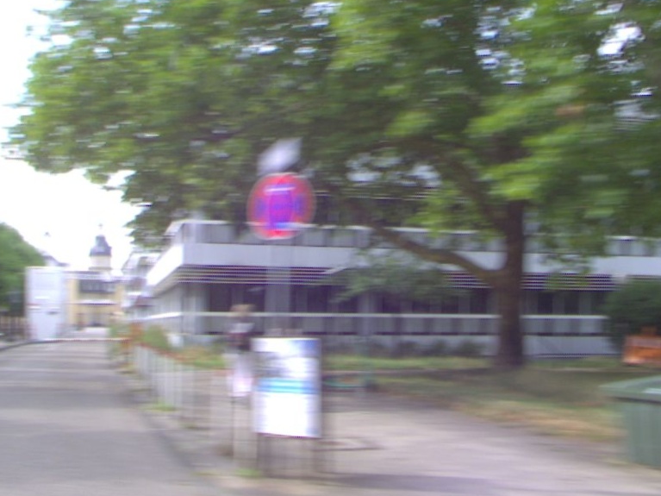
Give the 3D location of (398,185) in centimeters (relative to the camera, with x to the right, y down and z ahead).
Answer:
(201, -173, 2511)

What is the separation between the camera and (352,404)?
585 inches

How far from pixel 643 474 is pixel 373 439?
3.53 metres

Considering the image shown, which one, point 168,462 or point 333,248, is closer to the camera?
point 168,462

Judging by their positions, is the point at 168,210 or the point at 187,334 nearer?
the point at 168,210

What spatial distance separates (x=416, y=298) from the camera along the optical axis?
3462 cm

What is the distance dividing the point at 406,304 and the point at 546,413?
2522 centimetres

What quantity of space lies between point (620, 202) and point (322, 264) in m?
28.1

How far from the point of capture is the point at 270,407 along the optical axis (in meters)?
14.5

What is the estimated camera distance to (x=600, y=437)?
990 cm

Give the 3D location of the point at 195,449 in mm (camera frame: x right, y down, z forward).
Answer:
(-1527, 2192, 9435)

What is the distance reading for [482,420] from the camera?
1240cm

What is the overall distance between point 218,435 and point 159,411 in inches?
134

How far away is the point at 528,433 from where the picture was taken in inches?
428

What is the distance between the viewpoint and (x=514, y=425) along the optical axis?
11.7 metres

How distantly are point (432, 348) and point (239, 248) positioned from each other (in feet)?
30.7

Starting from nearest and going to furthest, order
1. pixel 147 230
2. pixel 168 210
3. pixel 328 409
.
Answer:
pixel 328 409, pixel 168 210, pixel 147 230

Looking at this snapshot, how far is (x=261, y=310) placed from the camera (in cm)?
4076

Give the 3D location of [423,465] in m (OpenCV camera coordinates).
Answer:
(0.93, 2.10, 8.38)

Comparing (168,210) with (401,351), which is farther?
(401,351)

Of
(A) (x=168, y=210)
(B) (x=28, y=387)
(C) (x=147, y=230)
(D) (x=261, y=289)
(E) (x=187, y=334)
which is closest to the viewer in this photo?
(B) (x=28, y=387)

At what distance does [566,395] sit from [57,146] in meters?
11.9

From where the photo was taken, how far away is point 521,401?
13.9 m
